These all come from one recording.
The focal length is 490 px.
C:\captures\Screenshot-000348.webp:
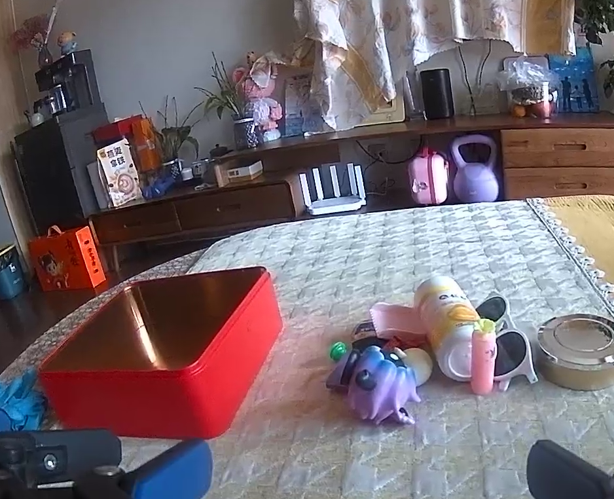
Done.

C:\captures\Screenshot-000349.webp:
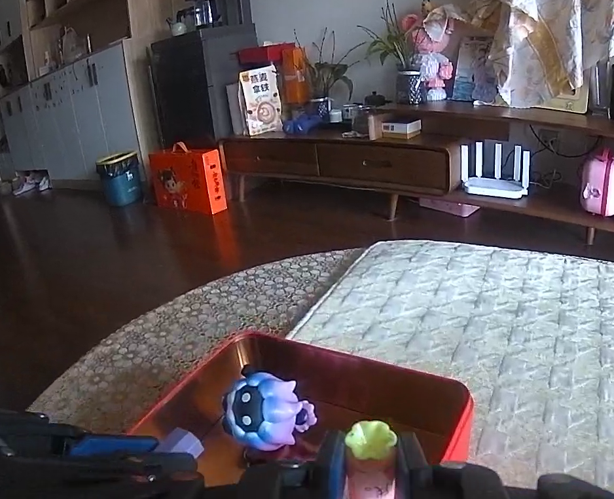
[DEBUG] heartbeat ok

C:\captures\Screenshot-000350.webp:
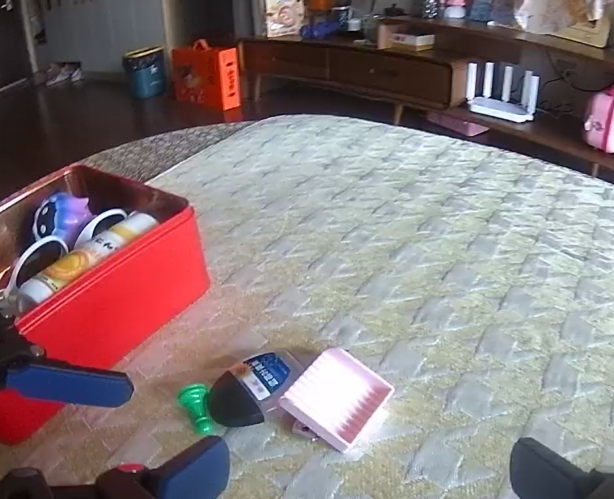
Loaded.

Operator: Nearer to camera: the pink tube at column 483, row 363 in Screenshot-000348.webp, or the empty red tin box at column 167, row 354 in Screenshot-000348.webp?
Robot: The pink tube
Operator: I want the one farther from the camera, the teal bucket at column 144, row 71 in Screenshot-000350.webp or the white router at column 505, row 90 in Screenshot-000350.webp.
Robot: The teal bucket
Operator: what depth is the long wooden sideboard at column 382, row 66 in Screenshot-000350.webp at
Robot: Approximately 177.3 cm
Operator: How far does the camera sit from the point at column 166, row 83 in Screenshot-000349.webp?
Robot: Approximately 242.8 cm
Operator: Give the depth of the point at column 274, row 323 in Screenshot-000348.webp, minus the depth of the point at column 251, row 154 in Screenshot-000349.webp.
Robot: -178.5 cm
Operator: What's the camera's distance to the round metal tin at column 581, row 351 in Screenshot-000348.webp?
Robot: Approximately 30.8 cm
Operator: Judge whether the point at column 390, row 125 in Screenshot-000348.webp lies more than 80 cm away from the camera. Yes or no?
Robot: Yes
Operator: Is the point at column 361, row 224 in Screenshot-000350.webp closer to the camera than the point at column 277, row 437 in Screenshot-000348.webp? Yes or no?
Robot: No
